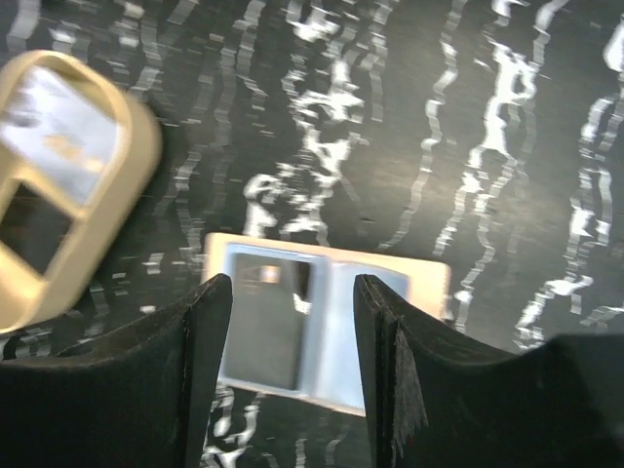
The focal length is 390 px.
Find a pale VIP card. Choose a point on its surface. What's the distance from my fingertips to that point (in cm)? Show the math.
Where the fingertips would meet: at (291, 280), depth ≈ 14.9 cm
Pale VIP card: at (51, 126), depth ≈ 24.7 cm
Ahead = object depth − fingertip depth = 24.7 − 14.9 = 9.8 cm
Right of the fingertips ≈ -16.2 cm
Down from the fingertips ≈ -8.9 cm
Total distance = √(ahead² + right² + down²) = √(9.8² + (-16.2)² + (-8.9)²) = 20.9 cm
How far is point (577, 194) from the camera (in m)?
0.223
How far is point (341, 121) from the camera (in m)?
0.249
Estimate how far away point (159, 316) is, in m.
0.096
